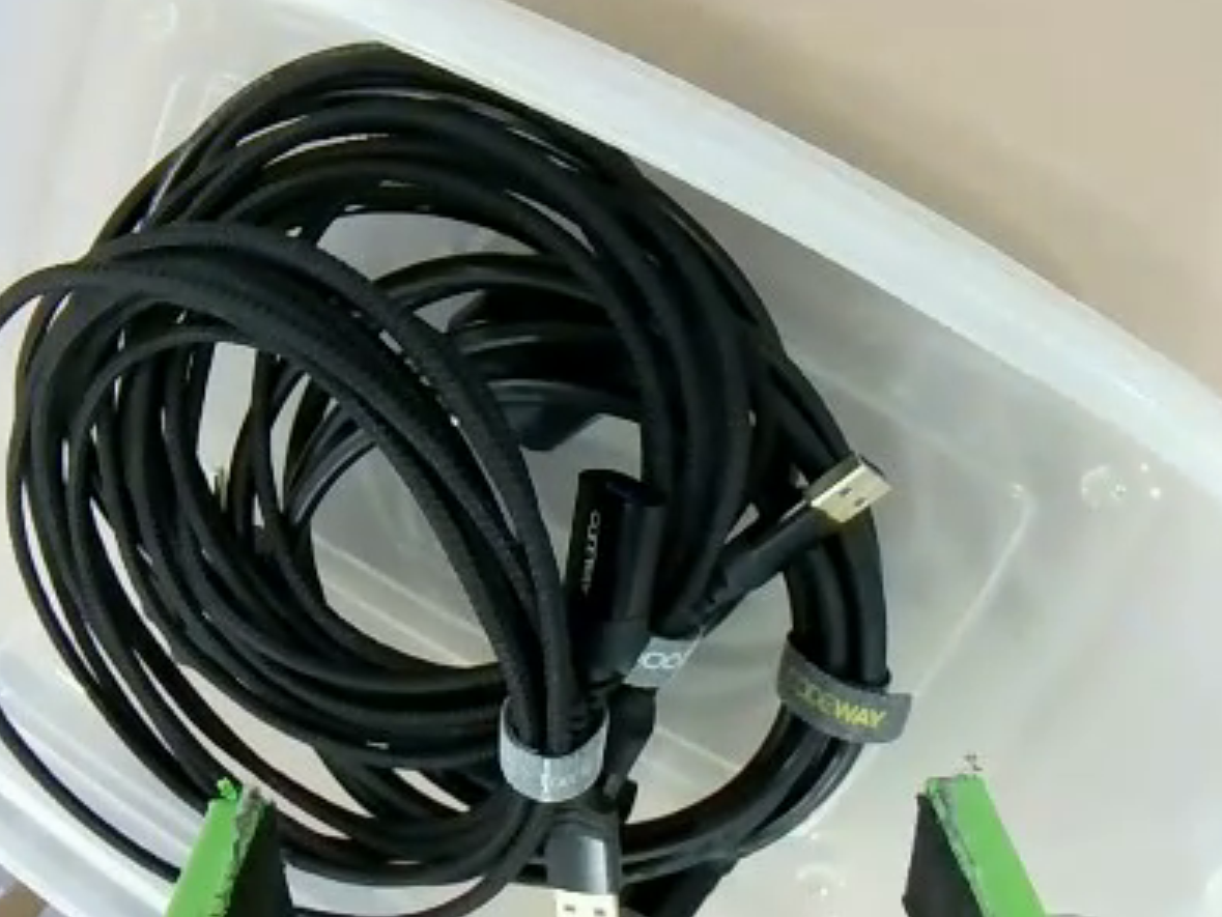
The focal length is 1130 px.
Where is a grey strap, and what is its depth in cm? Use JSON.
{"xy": [862, 716], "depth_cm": 22.8}
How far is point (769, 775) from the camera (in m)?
0.242
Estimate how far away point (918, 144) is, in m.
0.231
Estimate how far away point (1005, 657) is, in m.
0.269
